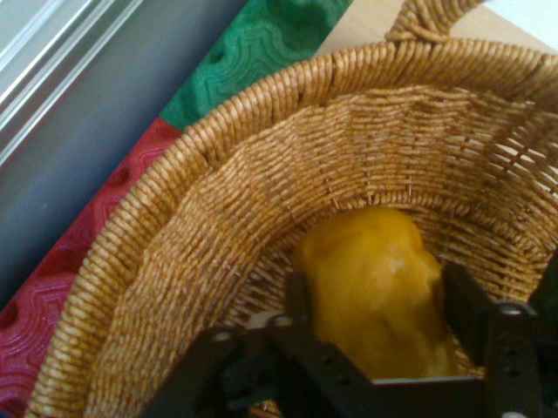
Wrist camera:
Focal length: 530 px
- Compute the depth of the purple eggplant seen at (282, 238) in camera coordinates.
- no purple eggplant in this image
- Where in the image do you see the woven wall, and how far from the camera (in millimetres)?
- (262, 174), 218 millimetres
